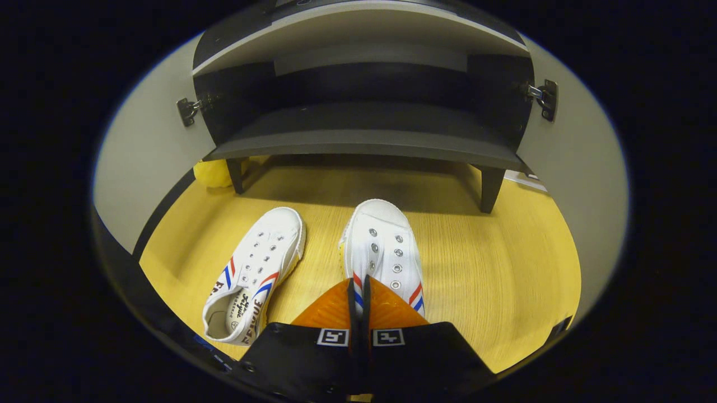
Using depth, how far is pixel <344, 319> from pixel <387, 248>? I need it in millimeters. Roughly 89 millimeters.
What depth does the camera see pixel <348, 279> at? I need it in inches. Roughly 5.2 inches.
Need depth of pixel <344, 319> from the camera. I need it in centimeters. Roughly 8.3 centimeters.
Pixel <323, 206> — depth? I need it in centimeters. Roughly 26.4 centimeters.
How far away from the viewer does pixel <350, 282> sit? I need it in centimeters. Roughly 12.6 centimeters.
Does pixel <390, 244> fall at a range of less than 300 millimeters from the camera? Yep.
